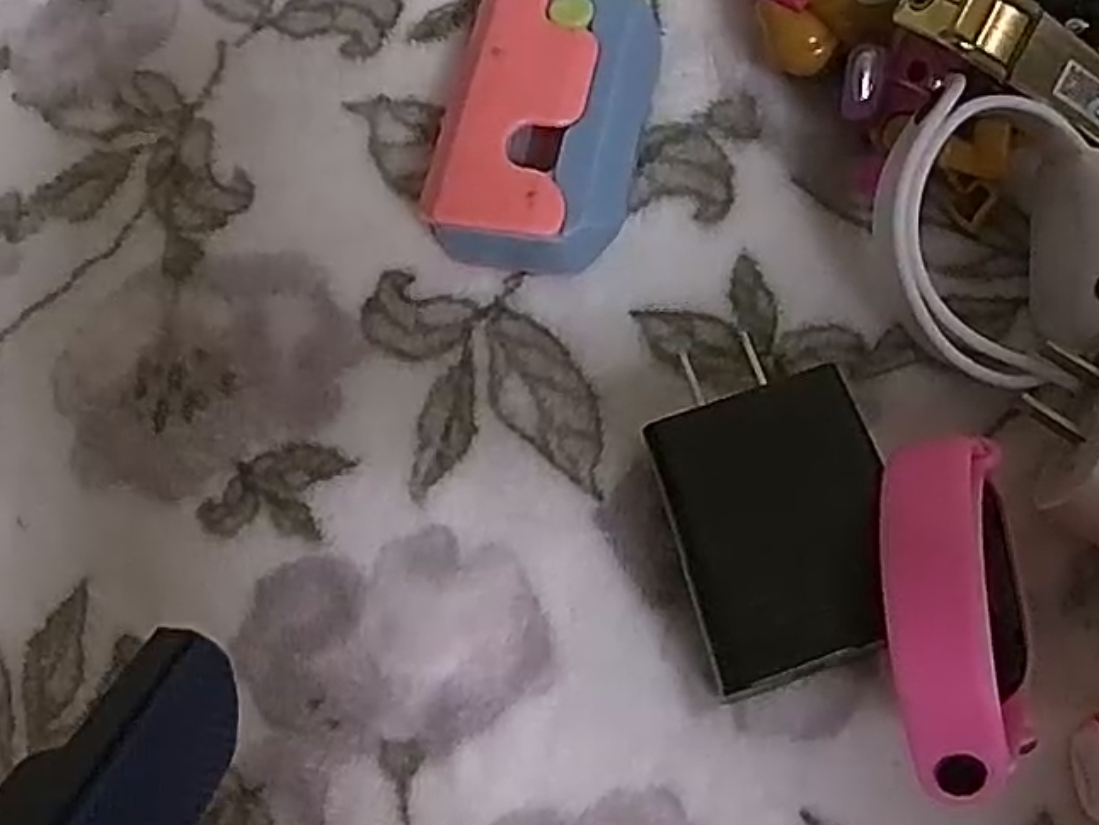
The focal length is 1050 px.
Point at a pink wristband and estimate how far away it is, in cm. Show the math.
Location: (953, 614)
Edge pixels: (885, 628), (994, 616)
Apparent size = sqrt((994 - 885)^2 + (628 - 616)^2) = 110 px
Actual size ≈ 1.7 cm
Depth = focal length * actual size / apparent size = 1050 * 1.7 / 110 = 16.2 cm
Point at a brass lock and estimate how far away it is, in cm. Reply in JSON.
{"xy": [1036, 57], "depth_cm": 18.4}
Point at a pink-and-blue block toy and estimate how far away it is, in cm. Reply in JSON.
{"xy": [546, 91], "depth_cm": 21.6}
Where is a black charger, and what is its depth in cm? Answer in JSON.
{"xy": [771, 539], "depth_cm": 17.4}
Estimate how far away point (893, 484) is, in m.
0.17
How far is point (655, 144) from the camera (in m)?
0.23
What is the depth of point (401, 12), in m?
0.25
